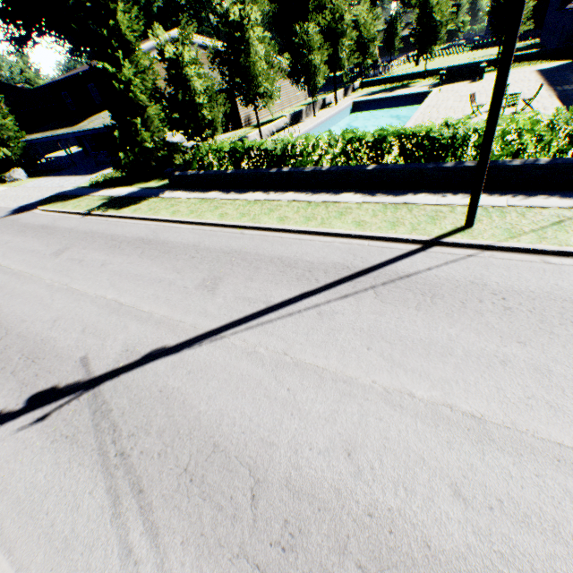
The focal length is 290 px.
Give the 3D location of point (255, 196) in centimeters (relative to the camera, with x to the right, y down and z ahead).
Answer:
(-130, -379, 1205)

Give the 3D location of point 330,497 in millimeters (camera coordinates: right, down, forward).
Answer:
(539, 2563, 3482)

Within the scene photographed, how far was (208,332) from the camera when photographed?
616 cm

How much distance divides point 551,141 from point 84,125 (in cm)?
3185

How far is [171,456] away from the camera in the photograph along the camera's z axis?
13.9 ft

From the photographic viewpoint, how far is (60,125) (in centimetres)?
2881

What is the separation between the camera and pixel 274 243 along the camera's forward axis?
880cm

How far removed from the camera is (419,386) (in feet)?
14.4

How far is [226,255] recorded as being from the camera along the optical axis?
872 centimetres

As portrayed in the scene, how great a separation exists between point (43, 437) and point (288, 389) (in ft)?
14.0

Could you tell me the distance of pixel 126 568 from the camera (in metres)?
3.31

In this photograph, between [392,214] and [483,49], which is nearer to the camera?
[392,214]

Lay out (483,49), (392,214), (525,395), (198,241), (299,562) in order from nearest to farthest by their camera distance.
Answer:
(299,562) → (525,395) → (392,214) → (198,241) → (483,49)

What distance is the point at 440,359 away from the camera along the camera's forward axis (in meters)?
4.66

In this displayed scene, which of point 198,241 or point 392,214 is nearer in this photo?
point 392,214

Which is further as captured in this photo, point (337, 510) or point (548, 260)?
point (548, 260)

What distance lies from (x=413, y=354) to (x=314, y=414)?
196 centimetres

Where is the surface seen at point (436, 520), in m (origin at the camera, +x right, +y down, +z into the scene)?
(1.64, 2.57, 3.14)

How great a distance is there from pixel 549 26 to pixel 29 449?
200 feet

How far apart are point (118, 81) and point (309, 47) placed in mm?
14715

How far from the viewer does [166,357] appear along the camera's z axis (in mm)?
5812

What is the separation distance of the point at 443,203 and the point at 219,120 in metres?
11.3

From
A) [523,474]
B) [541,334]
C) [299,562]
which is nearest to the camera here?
[299,562]
